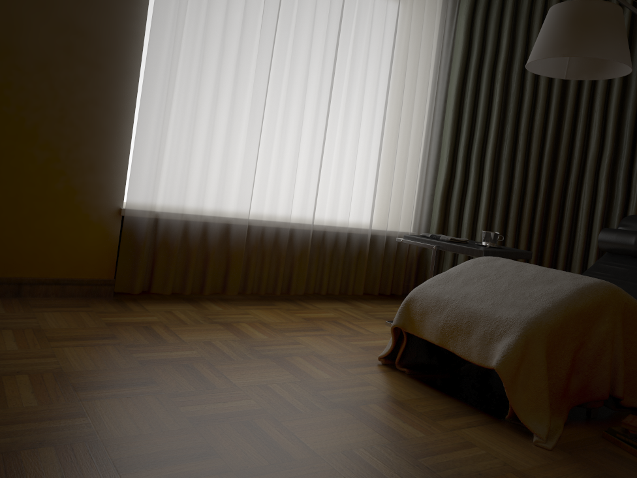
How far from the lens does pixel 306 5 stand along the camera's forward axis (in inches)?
133

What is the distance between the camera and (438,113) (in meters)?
4.07

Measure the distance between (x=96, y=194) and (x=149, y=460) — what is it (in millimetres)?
1829

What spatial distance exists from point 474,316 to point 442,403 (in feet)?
1.11

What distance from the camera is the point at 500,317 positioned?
81.6 inches

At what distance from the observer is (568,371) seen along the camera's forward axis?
208cm

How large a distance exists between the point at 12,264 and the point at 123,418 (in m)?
1.50

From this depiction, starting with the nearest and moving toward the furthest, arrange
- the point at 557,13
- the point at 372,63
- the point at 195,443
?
the point at 195,443 → the point at 557,13 → the point at 372,63

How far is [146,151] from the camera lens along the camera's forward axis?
300 centimetres

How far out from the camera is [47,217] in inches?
113

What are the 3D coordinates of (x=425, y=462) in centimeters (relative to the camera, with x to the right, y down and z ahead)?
(30, 62, 168)

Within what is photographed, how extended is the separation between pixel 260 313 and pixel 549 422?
5.39 feet

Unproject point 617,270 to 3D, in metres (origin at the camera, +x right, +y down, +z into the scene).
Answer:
(1.56, 0.16, 3.02)

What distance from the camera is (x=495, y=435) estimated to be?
1933mm

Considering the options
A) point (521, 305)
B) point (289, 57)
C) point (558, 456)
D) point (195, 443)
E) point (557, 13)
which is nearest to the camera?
point (195, 443)

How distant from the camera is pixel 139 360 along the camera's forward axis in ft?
7.22

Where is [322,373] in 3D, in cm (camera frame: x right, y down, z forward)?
(1, 53, 232)

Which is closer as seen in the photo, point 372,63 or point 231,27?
point 231,27

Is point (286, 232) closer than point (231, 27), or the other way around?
point (231, 27)

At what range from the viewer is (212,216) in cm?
325

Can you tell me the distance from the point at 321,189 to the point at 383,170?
519 mm

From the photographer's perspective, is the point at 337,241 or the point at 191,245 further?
the point at 337,241

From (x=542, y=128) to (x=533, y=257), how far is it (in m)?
0.89
